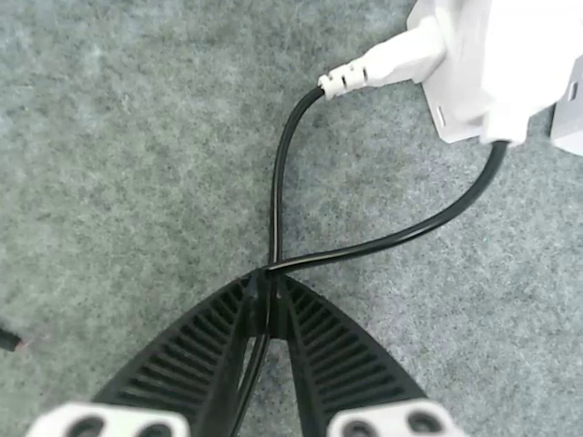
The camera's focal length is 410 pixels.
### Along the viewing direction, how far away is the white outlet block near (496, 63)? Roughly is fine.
About 10 cm.

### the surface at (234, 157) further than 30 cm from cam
No.

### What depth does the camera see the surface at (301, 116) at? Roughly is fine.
About 13 cm.

